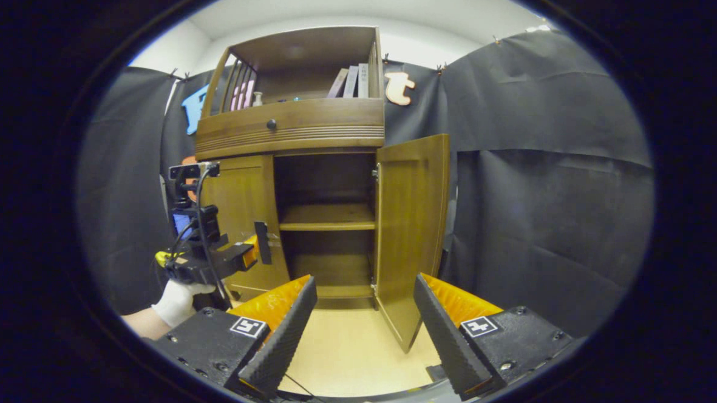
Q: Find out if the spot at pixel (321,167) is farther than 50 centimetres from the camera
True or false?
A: True
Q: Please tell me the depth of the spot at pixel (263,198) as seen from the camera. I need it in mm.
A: 476 millimetres
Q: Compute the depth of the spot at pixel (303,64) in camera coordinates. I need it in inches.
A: 26.0 inches
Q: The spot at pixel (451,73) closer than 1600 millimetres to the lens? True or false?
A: True
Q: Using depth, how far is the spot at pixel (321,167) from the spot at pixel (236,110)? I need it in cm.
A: 45.9 centimetres
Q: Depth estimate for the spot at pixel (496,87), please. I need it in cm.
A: 56.6 centimetres
